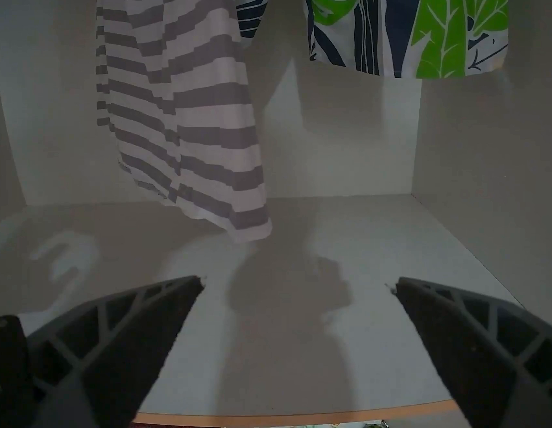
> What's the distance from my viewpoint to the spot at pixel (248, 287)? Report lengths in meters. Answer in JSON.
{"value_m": 0.431}
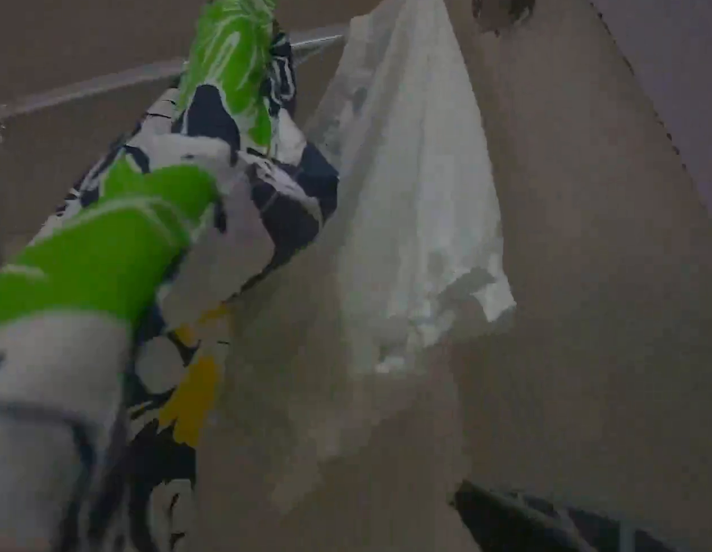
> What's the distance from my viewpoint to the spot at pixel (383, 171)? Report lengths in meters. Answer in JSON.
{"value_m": 0.341}
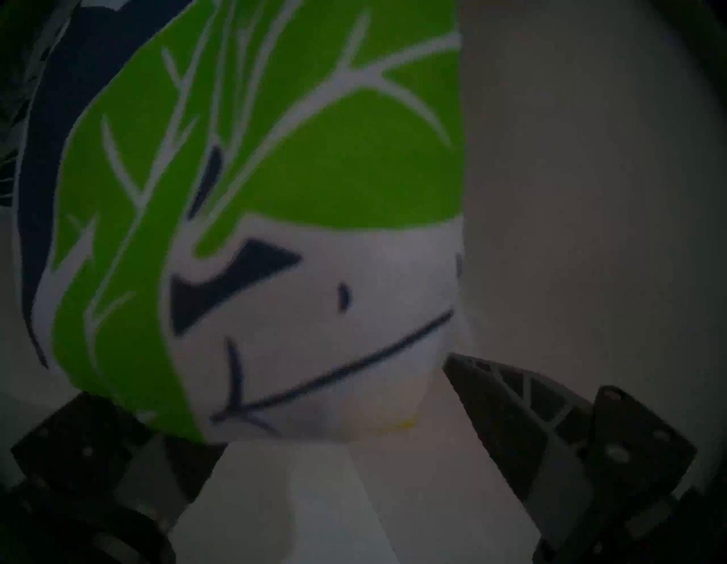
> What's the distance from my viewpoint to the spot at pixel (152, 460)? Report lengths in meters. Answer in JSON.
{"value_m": 0.053}
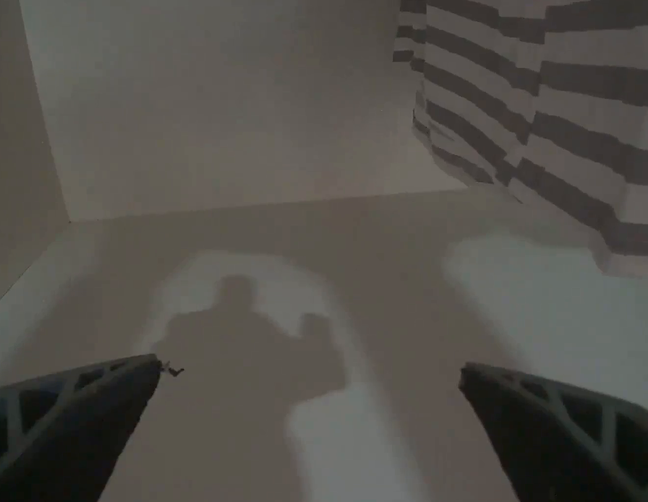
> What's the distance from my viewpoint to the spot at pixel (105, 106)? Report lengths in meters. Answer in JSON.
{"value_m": 0.613}
